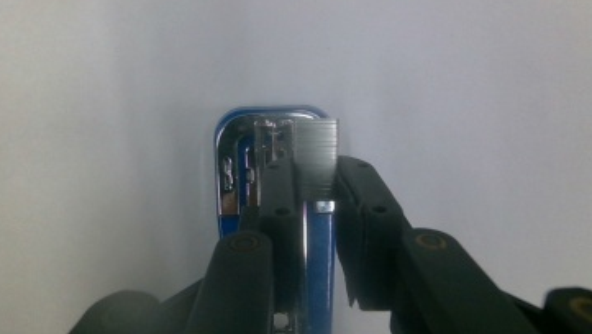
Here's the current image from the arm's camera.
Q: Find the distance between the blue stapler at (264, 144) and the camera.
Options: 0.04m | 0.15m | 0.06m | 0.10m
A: 0.15m
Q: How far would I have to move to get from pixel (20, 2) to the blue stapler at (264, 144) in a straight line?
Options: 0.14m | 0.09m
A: 0.14m
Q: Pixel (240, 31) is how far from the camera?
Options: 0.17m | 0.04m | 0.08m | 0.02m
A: 0.17m
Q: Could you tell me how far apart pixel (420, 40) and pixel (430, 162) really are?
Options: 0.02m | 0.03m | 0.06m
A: 0.06m
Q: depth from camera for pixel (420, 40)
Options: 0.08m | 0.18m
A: 0.18m
